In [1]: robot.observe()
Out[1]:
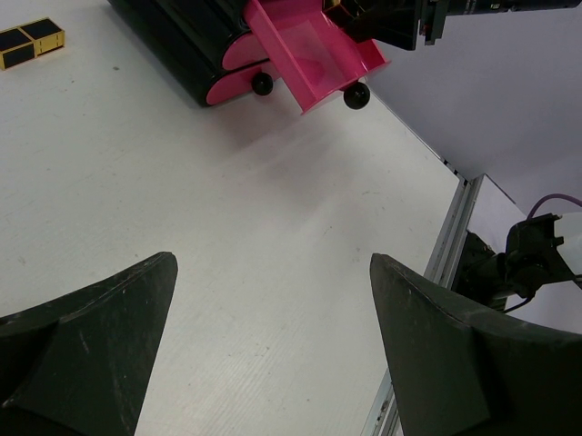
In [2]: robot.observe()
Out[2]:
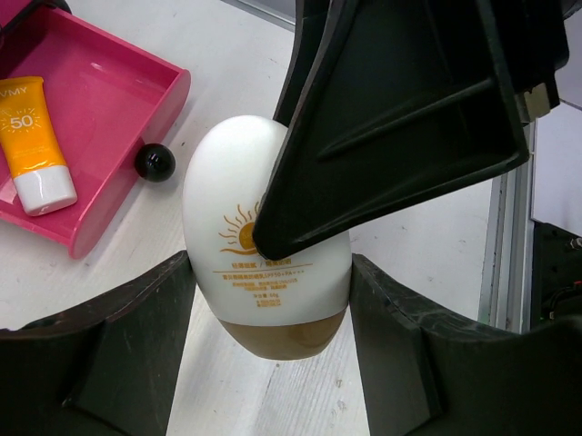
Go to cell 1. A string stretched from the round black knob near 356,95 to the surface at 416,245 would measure 0.25 m.
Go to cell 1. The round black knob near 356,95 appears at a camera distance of 0.41 m.
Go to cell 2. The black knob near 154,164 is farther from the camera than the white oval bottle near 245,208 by 0.15 m.
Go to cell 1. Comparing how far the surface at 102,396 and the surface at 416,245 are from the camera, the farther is the surface at 416,245.
